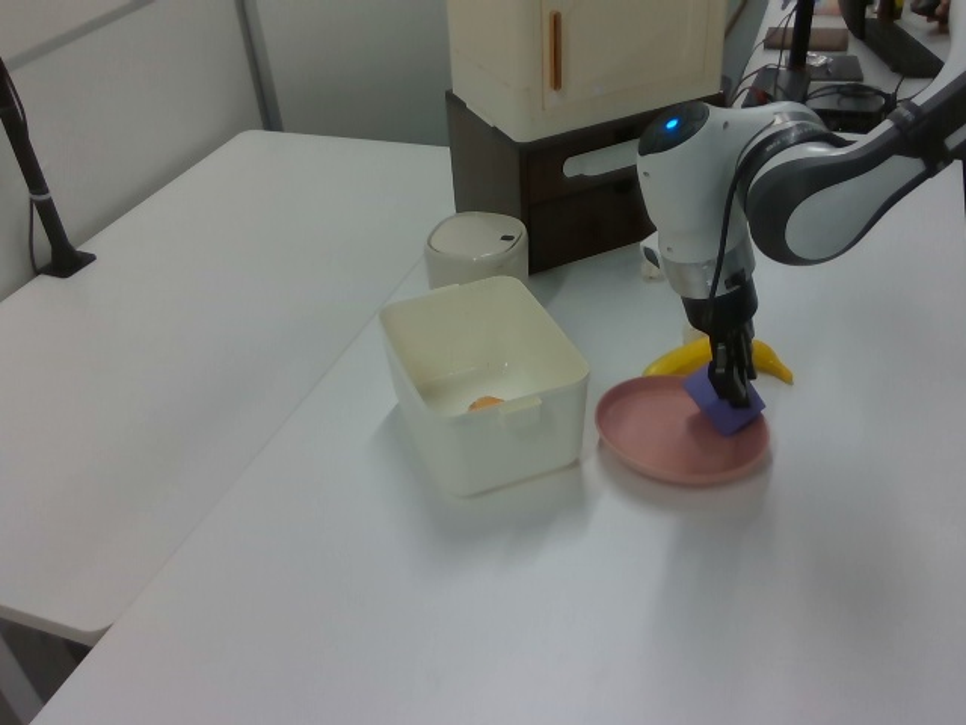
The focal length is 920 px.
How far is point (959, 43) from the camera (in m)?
0.743
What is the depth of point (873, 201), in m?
0.764
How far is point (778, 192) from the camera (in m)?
0.770
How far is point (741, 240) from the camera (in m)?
0.891
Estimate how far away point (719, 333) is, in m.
0.955
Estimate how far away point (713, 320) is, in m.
0.946
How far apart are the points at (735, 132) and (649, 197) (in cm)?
9.5
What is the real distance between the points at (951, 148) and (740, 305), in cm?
24.9
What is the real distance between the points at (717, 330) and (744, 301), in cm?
4.1
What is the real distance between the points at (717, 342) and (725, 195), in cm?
17.5
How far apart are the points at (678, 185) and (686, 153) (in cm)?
3.0
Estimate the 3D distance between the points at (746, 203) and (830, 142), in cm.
8.7
